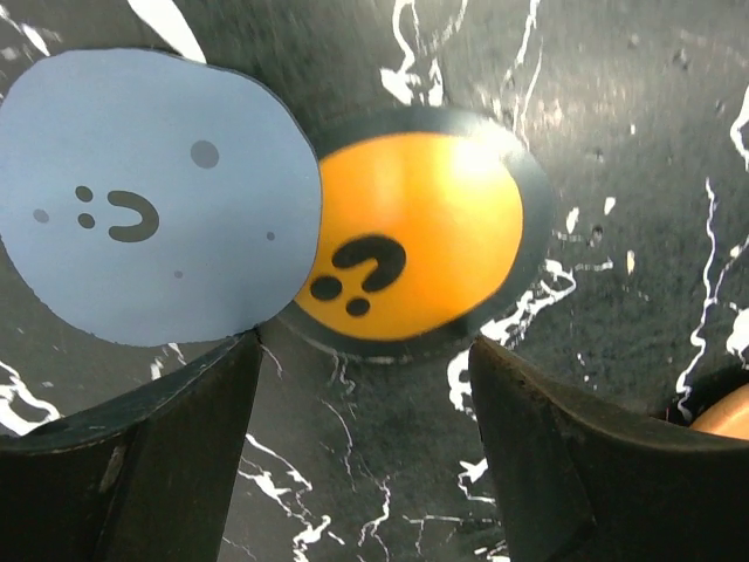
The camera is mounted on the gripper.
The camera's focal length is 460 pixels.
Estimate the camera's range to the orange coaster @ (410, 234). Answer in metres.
0.136 m

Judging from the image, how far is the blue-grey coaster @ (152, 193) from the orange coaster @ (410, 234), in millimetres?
71 mm

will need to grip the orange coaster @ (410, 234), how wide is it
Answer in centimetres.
6.9 cm

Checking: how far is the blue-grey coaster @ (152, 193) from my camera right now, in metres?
0.119 m

